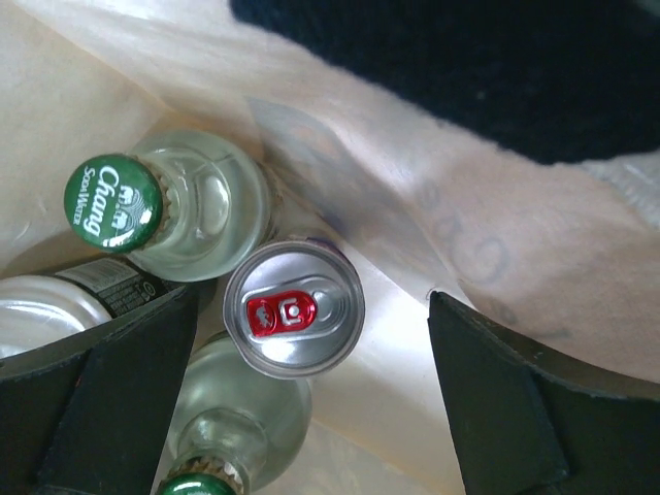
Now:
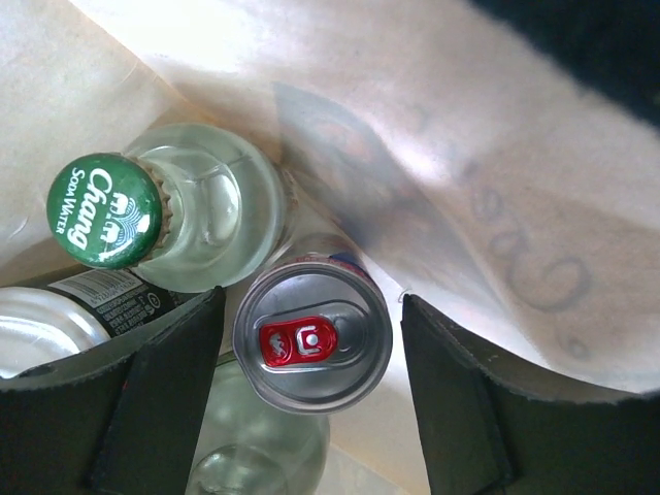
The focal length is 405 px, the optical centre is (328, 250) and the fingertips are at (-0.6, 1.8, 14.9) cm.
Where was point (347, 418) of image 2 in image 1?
[328, 394]
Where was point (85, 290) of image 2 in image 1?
[87, 278]
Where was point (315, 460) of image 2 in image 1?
[297, 424]
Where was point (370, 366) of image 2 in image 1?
[346, 334]
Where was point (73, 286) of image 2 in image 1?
[77, 274]
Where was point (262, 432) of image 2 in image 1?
[248, 396]
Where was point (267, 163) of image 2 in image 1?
[251, 162]
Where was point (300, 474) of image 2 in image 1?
[283, 437]
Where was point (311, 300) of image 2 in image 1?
[292, 276]
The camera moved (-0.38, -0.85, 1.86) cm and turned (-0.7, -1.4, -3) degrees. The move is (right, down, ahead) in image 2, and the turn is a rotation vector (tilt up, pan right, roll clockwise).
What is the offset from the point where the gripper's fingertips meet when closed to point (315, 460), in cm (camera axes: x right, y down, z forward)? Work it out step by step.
Match in image 1: (297, 424)
Lens distortion: small
Without the rotation = (297, 424) rotated by (0.7, 1.4, 3) degrees = (298, 416)
Parallax in y = 416 - 460 = -44 px
Pixels from centre = 416 - 250 = 166 px
Depth = (focal length * move down - pixels from centre * move ahead) / parallax = (405 * (-0.85) - 166 * 1.86) / (-44) = (-344.25 - 308.76) / (-44) = -653.01 / (-44) = 14.8 cm
Right of the camera = (x - centre x) * depth / focal length = (315 - 328) * 14.8 / 405 = -0.5 cm
Down from the camera = (y - centre y) * depth / focal length = (460 - 250) * 14.8 / 405 = 7.7 cm
From the fingertips = (right, down, depth) - fingertips = (-0.5, 7.7, 14.8) - (-0.6, 1.8, 14.9) = (0.1, 5.9, -0.1) cm
Is that point where the fingertips would close? no
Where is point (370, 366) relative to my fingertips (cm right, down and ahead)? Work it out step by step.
Match in image 1: (346, 334)
Lens distortion: small
Without the rotation = (346, 334) rotated by (0.7, 1.4, 3) degrees = (352, 330)
Parallax in y = 330 - 366 = -36 px
Pixels from centre = 330 - 250 = 80 px
Depth = (focal length * move down - pixels from centre * move ahead) / parallax = (405 * (-0.85) - 80 * 1.86) / (-36) = (-344.25 - 148.8) / (-36) = -493.05 / (-36) = 13.7 cm
Right of the camera = (x - centre x) * depth / focal length = (370 - 328) * 13.7 / 405 = 1.4 cm
Down from the camera = (y - centre y) * depth / focal length = (366 - 250) * 13.7 / 405 = 3.9 cm
From the fingertips = (right, down, depth) - fingertips = (1.4, 3.9, 13.7) - (-0.6, 1.8, 14.9) = (2.0, 2.1, -1.2) cm
Is that point where the fingertips would close? maybe
